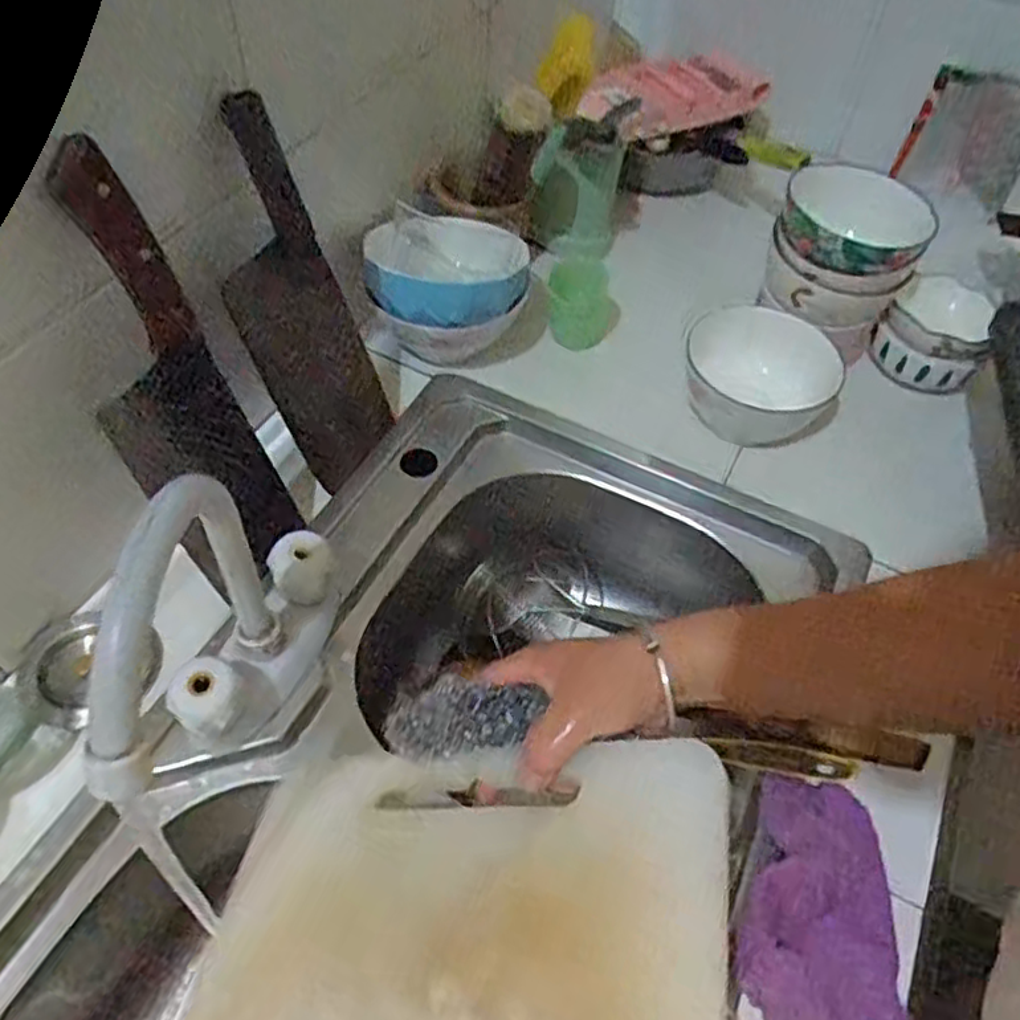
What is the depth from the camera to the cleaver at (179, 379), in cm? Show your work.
Edges: (52, 159), (263, 564)
True span parallel to the image plane ~ 27.9 cm
Apparent span = sqrt((263 - 52)**2 + (564 - 159)**2) = 457 px
Focal length ~ 820 px
Depth = focal length * true span / apparent span = 820 * 27.9 / 457 = 50.1 cm
